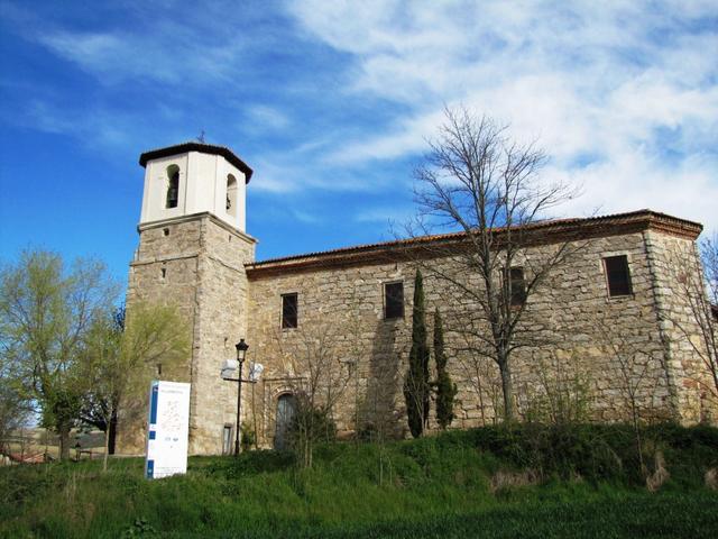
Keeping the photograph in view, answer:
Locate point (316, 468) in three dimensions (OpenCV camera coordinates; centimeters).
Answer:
(-75, 357, 1088)

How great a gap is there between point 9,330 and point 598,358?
15866mm

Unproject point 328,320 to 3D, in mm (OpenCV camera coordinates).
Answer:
(-966, 1598, 18984)

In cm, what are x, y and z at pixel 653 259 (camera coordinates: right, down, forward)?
(776, -25, 1598)

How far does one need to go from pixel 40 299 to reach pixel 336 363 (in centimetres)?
871

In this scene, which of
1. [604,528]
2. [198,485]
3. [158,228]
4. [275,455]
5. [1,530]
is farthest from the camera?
[158,228]

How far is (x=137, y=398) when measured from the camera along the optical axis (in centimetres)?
1747

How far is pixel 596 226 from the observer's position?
16641 millimetres

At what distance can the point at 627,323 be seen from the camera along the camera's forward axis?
15.8 metres

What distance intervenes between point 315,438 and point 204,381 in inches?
249

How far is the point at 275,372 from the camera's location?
755 inches

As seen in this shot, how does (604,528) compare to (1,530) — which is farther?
(1,530)

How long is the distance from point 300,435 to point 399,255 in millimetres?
8362

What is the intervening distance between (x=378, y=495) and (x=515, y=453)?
2.92 metres

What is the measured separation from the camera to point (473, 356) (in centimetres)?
1644

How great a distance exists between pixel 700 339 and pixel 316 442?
1036cm

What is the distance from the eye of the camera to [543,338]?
53.6ft

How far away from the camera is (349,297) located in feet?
62.3

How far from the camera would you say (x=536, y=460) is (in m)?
10.8

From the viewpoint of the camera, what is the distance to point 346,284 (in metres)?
19.1

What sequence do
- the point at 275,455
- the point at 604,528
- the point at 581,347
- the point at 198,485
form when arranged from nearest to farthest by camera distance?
the point at 604,528
the point at 198,485
the point at 275,455
the point at 581,347

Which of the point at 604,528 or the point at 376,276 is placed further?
the point at 376,276

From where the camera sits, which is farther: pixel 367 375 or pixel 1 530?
pixel 367 375
